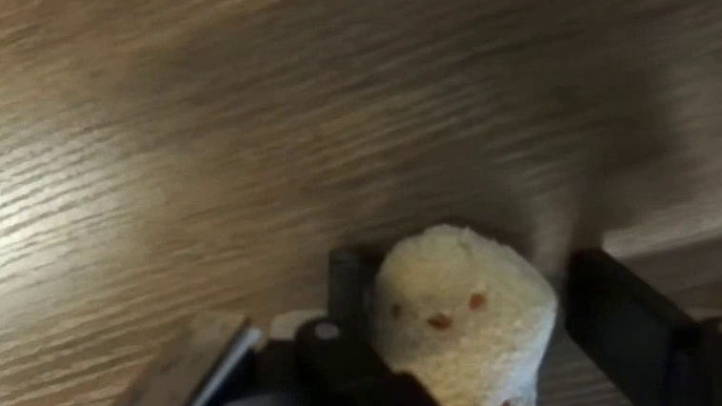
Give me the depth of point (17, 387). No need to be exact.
about 20 cm

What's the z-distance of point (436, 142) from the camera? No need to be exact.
about 16 cm

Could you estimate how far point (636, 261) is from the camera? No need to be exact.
about 16 cm

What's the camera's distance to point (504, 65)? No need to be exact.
about 15 cm

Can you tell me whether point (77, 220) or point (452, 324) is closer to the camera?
point (452, 324)

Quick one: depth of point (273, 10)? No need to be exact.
about 15 cm

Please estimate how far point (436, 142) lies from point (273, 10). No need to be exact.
about 4 cm

